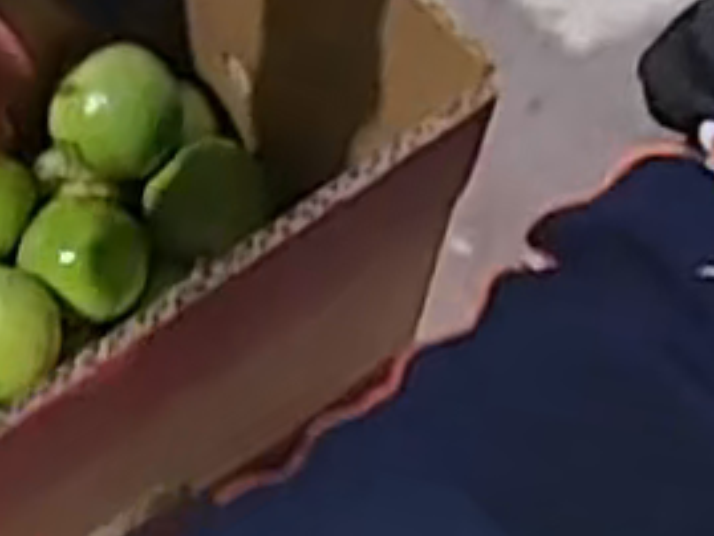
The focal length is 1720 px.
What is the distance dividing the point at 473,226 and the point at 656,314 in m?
0.388

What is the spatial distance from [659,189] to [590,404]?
8.3 cm

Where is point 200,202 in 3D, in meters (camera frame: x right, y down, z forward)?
(-0.070, -0.029, 0.774)

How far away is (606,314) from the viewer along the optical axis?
427 mm

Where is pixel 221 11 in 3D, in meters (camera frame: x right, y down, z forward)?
(-0.055, -0.104, 0.699)

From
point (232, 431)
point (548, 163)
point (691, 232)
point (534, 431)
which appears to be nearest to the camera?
point (534, 431)

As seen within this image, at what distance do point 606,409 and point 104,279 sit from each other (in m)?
0.332

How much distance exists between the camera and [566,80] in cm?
84.3

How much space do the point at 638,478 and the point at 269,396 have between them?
0.286 metres

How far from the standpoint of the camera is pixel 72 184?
71.6 centimetres

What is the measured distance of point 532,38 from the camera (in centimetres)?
84.9

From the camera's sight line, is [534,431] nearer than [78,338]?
Yes

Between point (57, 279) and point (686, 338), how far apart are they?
33.8cm

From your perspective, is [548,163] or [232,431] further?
[548,163]

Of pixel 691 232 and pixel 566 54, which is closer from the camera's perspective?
pixel 691 232

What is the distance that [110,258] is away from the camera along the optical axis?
69.8cm

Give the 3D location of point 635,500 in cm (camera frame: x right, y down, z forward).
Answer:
(6.1, 5.1, 39.4)

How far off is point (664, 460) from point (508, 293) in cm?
8.0

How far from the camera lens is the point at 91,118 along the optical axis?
2.346 feet

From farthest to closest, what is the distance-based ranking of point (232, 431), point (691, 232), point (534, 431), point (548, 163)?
point (548, 163), point (232, 431), point (691, 232), point (534, 431)

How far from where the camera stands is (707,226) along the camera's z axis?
1.468 ft

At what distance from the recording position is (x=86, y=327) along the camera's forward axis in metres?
0.704

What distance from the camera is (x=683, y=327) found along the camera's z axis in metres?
0.425
